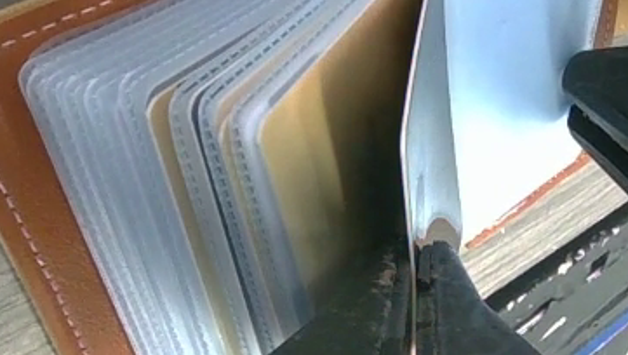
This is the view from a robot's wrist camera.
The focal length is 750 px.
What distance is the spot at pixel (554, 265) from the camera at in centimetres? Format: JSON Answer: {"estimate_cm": 25.4}
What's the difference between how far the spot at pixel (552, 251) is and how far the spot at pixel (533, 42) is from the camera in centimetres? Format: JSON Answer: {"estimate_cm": 7.1}
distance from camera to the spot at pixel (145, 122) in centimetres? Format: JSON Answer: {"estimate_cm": 10.3}
